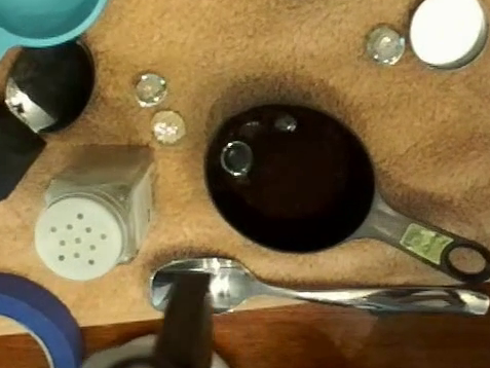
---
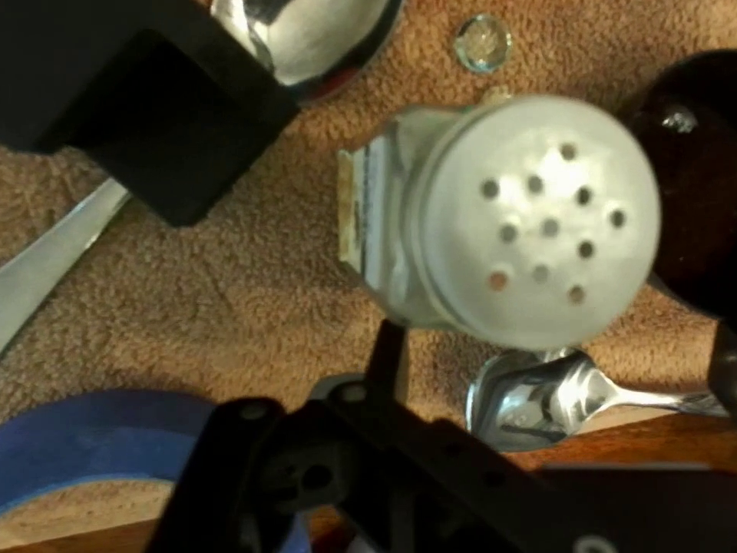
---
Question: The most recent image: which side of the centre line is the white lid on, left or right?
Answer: right

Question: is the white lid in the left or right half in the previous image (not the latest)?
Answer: left

